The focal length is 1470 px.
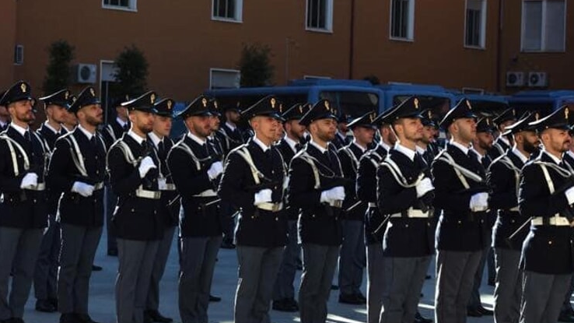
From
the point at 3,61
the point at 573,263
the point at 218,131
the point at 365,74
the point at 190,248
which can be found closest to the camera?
the point at 573,263

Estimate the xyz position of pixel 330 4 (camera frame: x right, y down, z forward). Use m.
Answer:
(1.17, -4.26, 39.78)

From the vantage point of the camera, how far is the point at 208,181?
12620 millimetres

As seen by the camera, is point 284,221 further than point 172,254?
No

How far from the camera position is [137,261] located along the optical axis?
12392 millimetres

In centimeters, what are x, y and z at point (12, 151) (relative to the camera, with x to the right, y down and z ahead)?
(-241, -9, 1290)

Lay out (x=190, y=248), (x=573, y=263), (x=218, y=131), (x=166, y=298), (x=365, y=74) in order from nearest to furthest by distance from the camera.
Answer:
(x=573, y=263), (x=190, y=248), (x=166, y=298), (x=218, y=131), (x=365, y=74)

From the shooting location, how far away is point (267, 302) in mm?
12026

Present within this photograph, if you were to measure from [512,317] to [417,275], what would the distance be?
1.77m

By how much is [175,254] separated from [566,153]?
31.9ft

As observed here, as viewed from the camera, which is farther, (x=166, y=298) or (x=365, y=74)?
(x=365, y=74)

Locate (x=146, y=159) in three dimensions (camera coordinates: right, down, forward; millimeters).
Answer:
(-1166, -13, 12193)

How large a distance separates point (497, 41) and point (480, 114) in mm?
27436

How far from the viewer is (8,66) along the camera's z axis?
3348 centimetres

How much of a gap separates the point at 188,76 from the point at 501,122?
20.0 meters

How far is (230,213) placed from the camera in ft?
66.6

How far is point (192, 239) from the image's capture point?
12880 millimetres

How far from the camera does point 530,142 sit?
12.2m

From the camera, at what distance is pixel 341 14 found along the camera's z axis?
40021 millimetres

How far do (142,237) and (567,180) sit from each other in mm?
3744

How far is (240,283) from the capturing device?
1197cm

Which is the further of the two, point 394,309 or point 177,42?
point 177,42

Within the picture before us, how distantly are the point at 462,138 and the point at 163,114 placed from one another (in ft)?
8.82
